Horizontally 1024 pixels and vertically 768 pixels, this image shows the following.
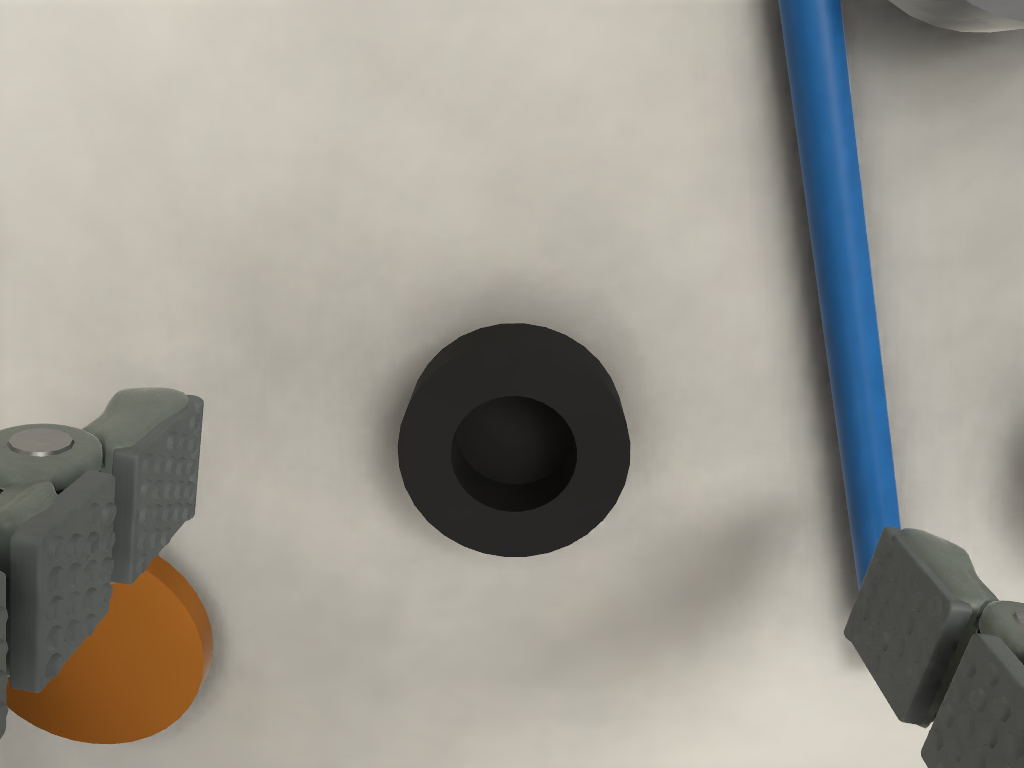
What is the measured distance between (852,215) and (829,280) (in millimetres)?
12

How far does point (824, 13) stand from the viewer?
13.9 centimetres

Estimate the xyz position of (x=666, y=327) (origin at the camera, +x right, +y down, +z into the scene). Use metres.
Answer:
(0.030, -0.011, 0.167)

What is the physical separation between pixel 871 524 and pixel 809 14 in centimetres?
9.6

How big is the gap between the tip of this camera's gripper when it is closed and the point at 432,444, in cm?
2.6

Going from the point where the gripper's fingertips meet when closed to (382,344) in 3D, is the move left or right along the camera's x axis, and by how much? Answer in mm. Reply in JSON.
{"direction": "left", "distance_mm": 30}

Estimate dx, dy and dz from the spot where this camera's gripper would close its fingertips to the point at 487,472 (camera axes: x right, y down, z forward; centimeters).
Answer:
(-0.9, -0.5, 2.8)

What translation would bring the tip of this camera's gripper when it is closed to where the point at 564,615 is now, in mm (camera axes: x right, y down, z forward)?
(7, 28, 42)

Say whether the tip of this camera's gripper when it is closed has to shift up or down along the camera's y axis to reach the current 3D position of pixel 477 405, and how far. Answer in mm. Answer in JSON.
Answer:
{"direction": "up", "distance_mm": 19}

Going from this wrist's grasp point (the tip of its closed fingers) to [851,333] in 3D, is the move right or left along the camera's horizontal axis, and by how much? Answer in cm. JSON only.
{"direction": "right", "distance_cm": 5.8}

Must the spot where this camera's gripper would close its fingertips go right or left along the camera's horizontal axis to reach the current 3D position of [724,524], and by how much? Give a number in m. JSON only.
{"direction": "right", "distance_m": 0.041}

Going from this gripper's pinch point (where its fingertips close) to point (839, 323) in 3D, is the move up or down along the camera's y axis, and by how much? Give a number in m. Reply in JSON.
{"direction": "up", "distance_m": 0.034}

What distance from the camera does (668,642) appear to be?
191mm

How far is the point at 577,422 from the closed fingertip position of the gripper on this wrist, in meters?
0.021

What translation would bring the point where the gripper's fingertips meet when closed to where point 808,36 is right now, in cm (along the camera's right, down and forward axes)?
(4.4, -8.0, -0.7)

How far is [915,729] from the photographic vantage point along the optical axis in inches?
7.78

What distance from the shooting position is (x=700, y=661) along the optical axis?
0.632 ft

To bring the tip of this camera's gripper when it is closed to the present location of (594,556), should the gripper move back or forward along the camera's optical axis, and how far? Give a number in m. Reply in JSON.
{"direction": "forward", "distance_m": 0.036}

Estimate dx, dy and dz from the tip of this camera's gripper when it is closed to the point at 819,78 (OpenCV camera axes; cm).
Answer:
(4.7, -7.4, -0.5)
